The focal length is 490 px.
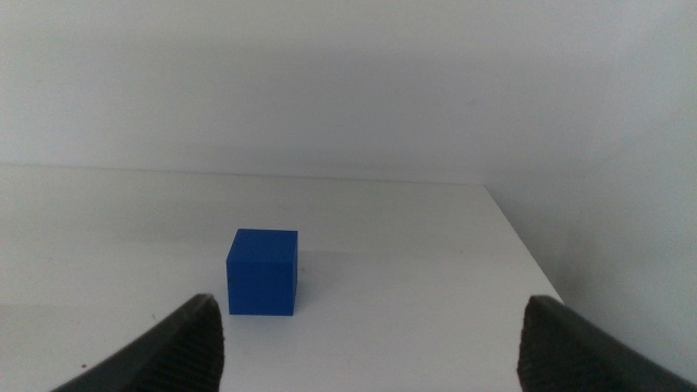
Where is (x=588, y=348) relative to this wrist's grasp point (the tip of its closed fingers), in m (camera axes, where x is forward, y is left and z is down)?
(-0.031, -0.037, -0.005)

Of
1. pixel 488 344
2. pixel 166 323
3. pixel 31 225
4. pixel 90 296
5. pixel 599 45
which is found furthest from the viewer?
pixel 599 45

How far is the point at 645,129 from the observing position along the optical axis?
1.781ft

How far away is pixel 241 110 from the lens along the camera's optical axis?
626mm

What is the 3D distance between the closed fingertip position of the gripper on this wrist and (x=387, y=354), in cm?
25.4

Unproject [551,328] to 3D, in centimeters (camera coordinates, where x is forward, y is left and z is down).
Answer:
(10.1, -4.3, 2.6)

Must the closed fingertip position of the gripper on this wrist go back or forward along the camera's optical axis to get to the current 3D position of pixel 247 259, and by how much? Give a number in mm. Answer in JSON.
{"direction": "forward", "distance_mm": 252}

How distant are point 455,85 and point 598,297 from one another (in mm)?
318

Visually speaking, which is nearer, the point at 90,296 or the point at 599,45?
the point at 90,296

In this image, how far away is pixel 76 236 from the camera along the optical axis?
492 millimetres

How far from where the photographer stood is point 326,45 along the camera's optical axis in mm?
595

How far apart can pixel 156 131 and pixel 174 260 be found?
0.244 metres

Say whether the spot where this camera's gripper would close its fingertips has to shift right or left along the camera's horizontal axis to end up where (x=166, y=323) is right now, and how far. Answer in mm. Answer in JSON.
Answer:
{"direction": "left", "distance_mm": 43}

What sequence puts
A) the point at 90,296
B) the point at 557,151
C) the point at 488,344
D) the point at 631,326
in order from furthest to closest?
the point at 557,151 > the point at 631,326 > the point at 90,296 > the point at 488,344

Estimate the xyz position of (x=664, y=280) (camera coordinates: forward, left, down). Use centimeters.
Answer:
(49.8, -32.6, 8.3)

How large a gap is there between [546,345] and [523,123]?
1.909 ft

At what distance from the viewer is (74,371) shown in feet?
1.075

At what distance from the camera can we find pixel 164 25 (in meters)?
0.584

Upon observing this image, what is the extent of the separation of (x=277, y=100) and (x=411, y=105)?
0.557 feet

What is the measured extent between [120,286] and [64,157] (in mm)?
318

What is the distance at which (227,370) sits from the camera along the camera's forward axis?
1.100 feet

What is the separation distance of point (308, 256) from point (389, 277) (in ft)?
0.272

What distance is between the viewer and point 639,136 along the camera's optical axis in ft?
1.808

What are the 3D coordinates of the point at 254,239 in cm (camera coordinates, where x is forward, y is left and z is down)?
(40.3, 7.1, 3.3)

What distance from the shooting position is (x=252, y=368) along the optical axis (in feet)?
1.111

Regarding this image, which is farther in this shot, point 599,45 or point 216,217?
point 599,45

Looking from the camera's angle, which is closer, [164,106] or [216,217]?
[216,217]
